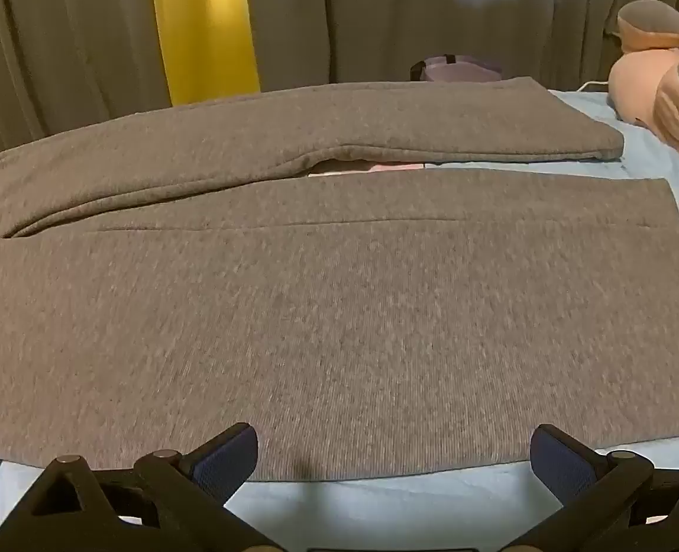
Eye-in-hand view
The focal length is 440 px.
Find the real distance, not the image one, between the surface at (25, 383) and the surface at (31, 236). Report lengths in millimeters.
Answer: 154
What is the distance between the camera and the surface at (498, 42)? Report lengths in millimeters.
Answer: 1009
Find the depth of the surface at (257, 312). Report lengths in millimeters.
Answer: 243
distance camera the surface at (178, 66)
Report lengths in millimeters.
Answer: 1006
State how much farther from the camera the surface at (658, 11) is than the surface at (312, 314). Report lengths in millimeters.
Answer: 143
